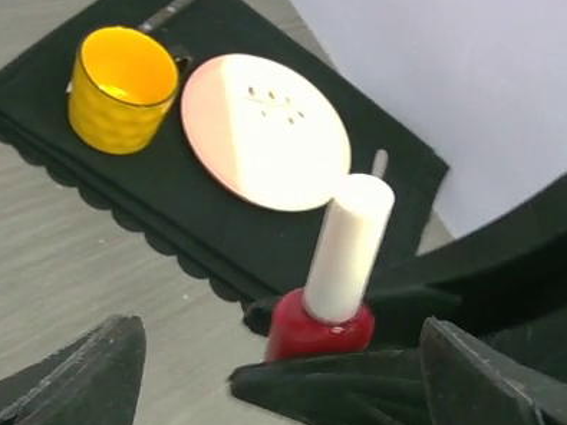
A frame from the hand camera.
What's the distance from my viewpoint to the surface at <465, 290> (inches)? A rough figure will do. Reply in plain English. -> Measured from the camera, the surface at <465, 290> is 7 in away.
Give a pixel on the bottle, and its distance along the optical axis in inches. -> <322, 326>, 7 in
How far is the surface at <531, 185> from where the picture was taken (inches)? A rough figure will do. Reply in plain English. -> Seen from the camera, the surface at <531, 185> lies at a depth of 28 in.
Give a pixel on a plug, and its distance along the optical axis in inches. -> This image doesn't seem to have a plug in it.
